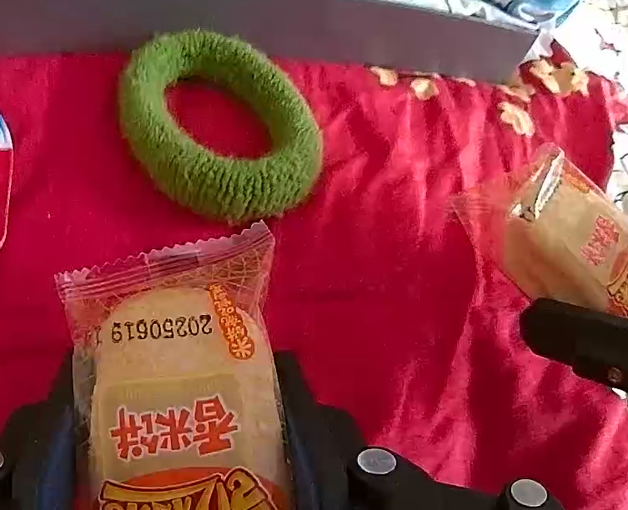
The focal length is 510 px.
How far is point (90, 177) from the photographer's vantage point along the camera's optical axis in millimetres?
160

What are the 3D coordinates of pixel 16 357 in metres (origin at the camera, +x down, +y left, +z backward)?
(0.030, 0.081, -0.124)

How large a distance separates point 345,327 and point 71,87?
5.32 inches

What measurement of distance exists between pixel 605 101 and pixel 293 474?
28.1cm

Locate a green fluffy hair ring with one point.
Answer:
[218,136]

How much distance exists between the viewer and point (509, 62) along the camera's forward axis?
251 millimetres

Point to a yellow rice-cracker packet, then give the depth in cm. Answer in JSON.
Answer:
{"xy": [184, 492], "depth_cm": 8.2}

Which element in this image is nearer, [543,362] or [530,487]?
[530,487]

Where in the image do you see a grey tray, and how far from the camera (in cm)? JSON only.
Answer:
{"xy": [218, 24], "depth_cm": 19.3}

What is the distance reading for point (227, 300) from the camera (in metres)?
0.106

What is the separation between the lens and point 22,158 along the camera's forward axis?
15.5 cm

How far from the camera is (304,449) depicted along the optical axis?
0.088m

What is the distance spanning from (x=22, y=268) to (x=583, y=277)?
16.9 cm

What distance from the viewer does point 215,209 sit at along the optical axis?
0.154 meters

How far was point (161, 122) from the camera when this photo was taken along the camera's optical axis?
15.8 cm

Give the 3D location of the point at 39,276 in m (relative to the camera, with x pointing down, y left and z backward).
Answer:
(0.007, 0.081, -0.137)

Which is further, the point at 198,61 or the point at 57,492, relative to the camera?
the point at 198,61

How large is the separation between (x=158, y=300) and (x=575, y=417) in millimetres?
152

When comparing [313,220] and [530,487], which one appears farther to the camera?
[313,220]

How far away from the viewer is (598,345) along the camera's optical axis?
0.129m
